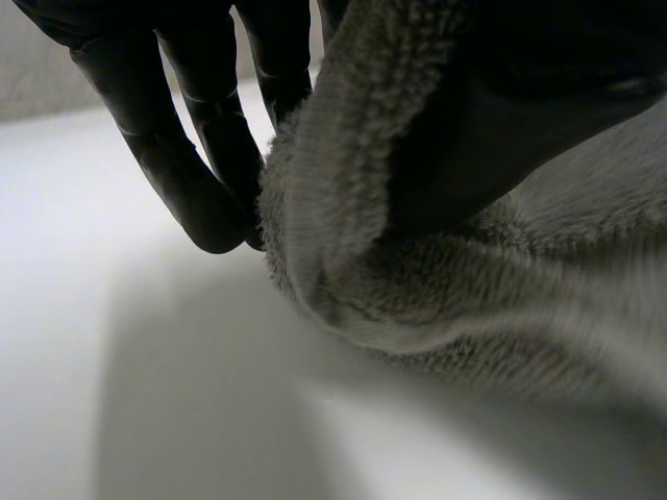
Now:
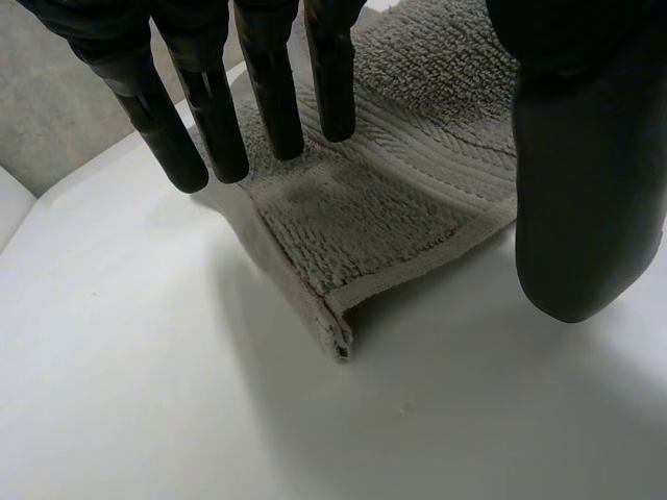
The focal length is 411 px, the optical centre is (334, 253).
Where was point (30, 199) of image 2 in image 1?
out of view
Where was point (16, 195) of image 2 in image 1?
out of view
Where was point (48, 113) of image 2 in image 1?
out of view
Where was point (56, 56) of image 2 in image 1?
out of view
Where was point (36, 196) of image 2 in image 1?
out of view
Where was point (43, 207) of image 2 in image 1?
out of view
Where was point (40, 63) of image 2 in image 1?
out of view
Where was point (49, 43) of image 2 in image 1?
out of view
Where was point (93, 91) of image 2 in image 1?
out of view
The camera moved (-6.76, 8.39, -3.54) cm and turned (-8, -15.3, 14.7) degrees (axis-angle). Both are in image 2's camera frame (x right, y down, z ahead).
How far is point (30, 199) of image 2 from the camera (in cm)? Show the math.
In image 1: out of view, so can't triangulate
Estimated depth ~ 60.3 cm
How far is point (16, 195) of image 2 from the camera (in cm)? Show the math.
In image 1: out of view, so can't triangulate
Estimated depth ~ 57.7 cm
